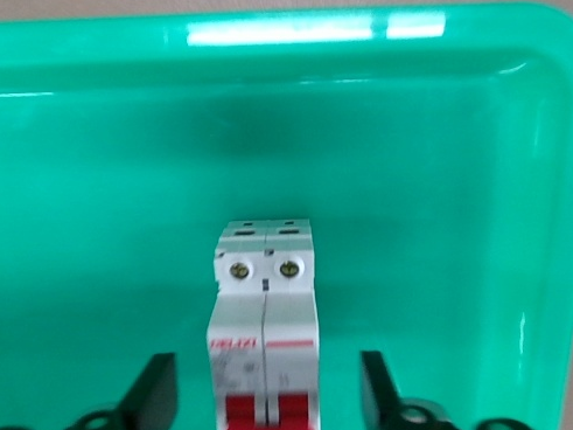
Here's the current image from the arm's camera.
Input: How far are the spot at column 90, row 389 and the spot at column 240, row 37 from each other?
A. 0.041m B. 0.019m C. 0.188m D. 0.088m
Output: C. 0.188m
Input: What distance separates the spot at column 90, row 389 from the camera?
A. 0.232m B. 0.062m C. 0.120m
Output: A. 0.232m
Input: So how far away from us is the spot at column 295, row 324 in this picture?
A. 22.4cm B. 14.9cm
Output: B. 14.9cm
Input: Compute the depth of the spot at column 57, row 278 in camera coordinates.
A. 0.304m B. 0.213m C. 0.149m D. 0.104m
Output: B. 0.213m
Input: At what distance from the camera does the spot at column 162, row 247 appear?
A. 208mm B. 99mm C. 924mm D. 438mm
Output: A. 208mm
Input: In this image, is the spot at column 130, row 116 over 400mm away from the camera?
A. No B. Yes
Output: A. No
